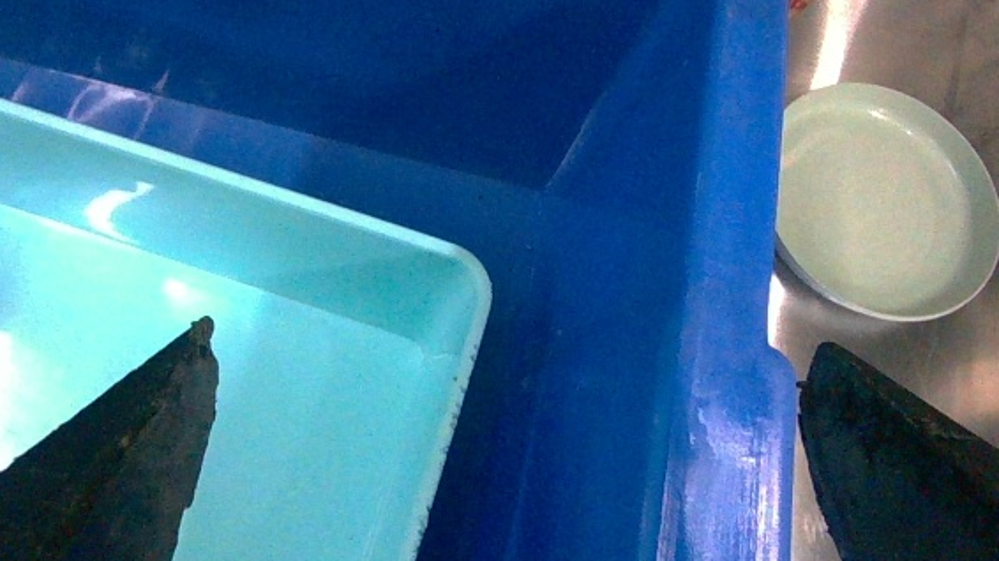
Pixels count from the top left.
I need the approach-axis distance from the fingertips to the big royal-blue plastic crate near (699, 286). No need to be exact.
1 in

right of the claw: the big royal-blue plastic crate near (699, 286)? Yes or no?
Yes

